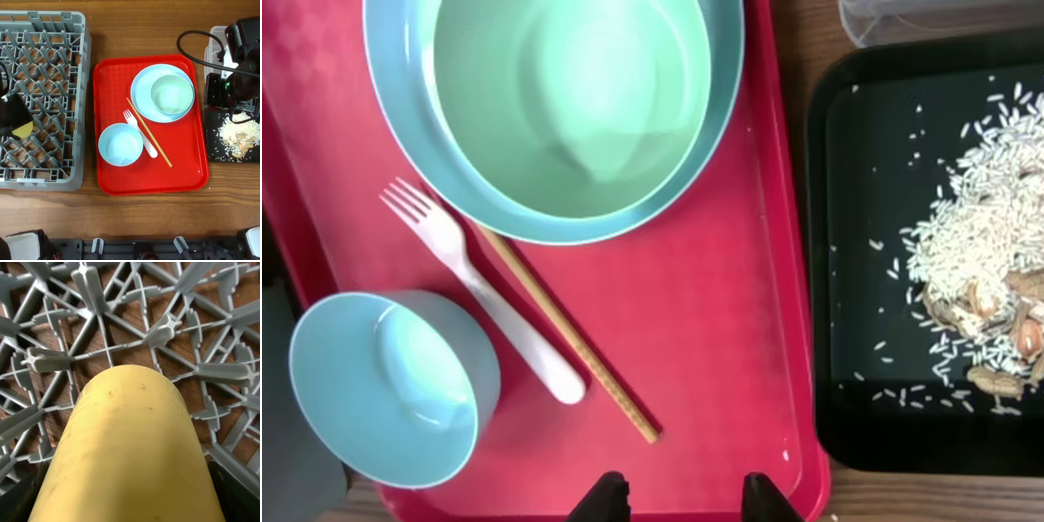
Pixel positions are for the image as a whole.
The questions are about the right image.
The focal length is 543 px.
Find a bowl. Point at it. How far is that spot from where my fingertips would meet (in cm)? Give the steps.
Where the fingertips would meet: at (682, 498), depth ≈ 9.5 cm
Bowl: at (390, 384), depth ≈ 34.9 cm
Forward = object depth − fingertip depth = 34.9 − 9.5 = 25.4 cm
Right of the fingertips ≈ -19.1 cm
Down from the fingertips ≈ 2.1 cm
Total distance = √(forward² + right² + down²) = √(25.4² + (-19.1)² + 2.1²) = 31.8 cm
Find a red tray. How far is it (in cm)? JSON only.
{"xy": [723, 301], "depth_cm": 28.7}
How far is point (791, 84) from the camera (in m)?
0.249
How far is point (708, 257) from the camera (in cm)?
28.2
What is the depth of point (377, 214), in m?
0.315
